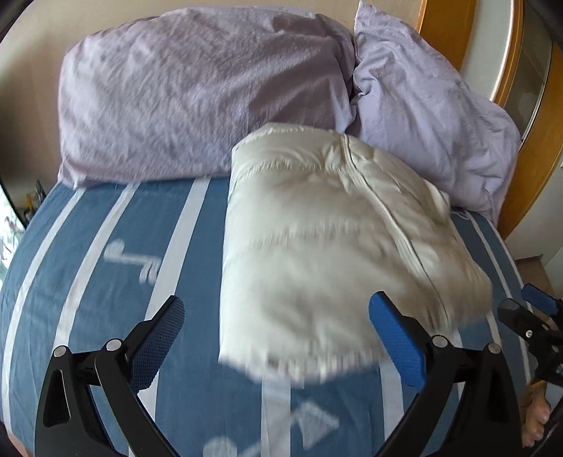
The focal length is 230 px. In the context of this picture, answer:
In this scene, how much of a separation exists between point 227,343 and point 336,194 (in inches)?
5.75

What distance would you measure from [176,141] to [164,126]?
3.1 cm

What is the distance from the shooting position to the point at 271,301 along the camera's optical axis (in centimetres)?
14.1

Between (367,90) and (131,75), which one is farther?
(367,90)

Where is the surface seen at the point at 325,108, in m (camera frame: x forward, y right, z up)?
(0.341, 0.075, 0.205)

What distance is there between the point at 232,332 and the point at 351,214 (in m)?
0.124

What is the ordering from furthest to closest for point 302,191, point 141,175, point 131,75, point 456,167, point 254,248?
point 456,167 → point 141,175 → point 131,75 → point 302,191 → point 254,248

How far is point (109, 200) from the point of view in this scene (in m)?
0.300

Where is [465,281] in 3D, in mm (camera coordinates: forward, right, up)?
(133, 150, -42)

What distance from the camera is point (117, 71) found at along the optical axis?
21.8cm

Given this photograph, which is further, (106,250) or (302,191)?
(106,250)

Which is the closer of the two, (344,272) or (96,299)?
(344,272)

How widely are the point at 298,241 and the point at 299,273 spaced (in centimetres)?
2.5

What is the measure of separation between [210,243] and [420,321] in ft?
0.813

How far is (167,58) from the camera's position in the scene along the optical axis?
0.229 meters

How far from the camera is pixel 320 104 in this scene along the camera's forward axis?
33.5 cm

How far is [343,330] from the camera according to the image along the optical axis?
12.4 cm

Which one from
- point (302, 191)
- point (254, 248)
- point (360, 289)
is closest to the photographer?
point (360, 289)

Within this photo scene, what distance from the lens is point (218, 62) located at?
9.94 inches

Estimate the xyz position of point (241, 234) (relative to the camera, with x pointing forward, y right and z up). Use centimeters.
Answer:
(17.8, -3.2, -0.5)

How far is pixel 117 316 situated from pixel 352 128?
1.526 ft

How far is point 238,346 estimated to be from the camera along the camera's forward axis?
13.9 cm

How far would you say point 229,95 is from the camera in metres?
0.273
